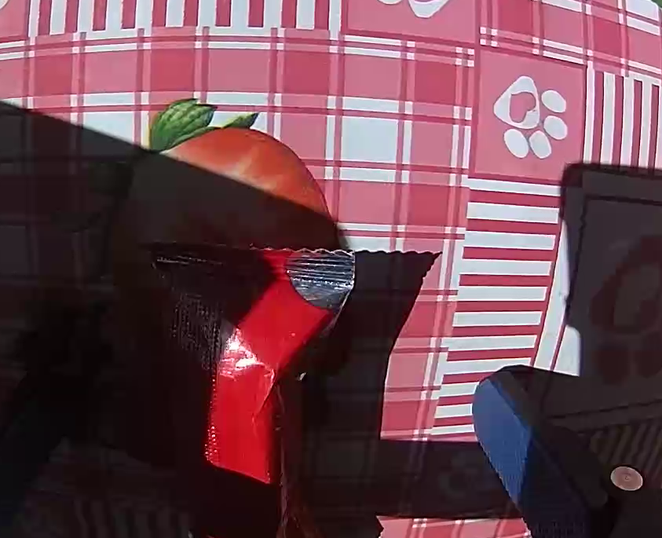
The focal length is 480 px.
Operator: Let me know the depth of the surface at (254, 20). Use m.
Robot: 0.101 m
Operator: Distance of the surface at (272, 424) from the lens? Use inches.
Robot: 3.8 in
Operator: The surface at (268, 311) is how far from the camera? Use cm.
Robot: 9.2 cm
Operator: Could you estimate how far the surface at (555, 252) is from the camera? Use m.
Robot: 0.131 m
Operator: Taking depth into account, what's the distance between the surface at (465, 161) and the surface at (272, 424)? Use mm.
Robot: 78 mm
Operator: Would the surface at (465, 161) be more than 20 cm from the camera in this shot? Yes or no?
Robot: no
